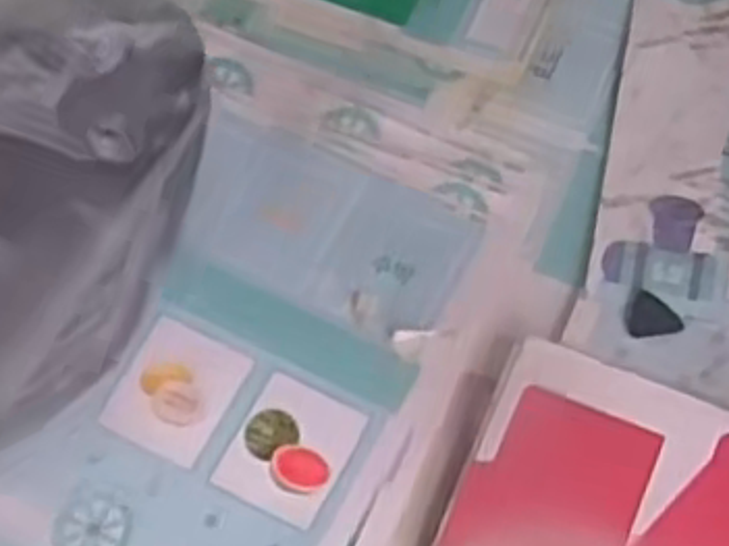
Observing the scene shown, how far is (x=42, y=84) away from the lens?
62.3 cm

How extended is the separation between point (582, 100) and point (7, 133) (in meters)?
0.316

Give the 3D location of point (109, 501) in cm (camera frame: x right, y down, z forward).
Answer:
(-12.8, 11.8, 65.8)

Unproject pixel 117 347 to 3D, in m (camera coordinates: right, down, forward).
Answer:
(-0.128, 0.040, 0.676)

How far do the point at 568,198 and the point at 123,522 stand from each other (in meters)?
0.296

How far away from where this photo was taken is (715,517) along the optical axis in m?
0.603

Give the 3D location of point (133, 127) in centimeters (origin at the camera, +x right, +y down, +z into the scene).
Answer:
(-11.5, -7.5, 65.2)

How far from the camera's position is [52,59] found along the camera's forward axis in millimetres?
623

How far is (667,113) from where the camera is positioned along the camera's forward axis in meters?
0.711

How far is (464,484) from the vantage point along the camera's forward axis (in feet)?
2.072

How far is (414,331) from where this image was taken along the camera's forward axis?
2.175ft

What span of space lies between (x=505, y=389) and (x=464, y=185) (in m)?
0.125

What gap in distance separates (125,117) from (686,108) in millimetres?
319

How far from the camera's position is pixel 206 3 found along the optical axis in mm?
773

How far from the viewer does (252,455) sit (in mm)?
655

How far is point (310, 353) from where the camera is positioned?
0.670 m

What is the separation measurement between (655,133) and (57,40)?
33.0 centimetres

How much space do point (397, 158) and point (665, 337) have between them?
18.5 cm
